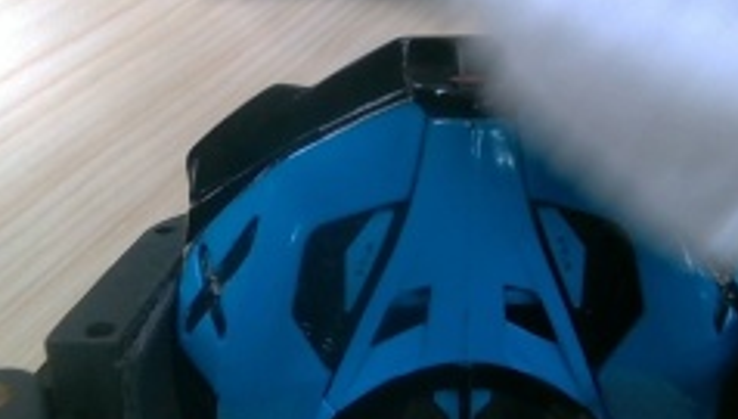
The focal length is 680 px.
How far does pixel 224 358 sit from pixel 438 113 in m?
0.04

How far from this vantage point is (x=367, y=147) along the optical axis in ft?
0.22

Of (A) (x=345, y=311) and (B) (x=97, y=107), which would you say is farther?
(B) (x=97, y=107)

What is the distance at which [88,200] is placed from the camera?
22.9 cm

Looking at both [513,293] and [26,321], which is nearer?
[513,293]

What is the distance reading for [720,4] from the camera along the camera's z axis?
0.202 feet

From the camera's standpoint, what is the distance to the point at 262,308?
0.234ft

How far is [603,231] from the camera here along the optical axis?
0.07m

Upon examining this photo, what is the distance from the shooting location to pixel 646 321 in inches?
2.78

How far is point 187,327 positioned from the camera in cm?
7.5

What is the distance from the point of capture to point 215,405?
0.08 m

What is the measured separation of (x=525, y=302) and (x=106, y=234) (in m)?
0.18

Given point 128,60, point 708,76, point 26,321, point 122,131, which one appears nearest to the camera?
point 708,76

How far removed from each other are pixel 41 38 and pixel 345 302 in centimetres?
25.0

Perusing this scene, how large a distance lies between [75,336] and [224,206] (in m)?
0.02

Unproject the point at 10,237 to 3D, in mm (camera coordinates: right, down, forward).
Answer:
(-115, 9, 218)

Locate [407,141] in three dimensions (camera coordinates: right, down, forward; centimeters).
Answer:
(0.4, -0.7, 6.6)

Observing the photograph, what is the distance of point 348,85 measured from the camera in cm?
7.0

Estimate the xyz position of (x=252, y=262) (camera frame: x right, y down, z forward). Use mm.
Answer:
(-12, 5, 70)

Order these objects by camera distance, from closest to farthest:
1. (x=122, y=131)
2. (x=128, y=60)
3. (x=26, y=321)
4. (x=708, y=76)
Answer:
(x=708, y=76) < (x=26, y=321) < (x=122, y=131) < (x=128, y=60)

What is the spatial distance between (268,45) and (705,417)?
241mm

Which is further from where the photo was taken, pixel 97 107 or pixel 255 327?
pixel 97 107

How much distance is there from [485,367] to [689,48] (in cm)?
3.6
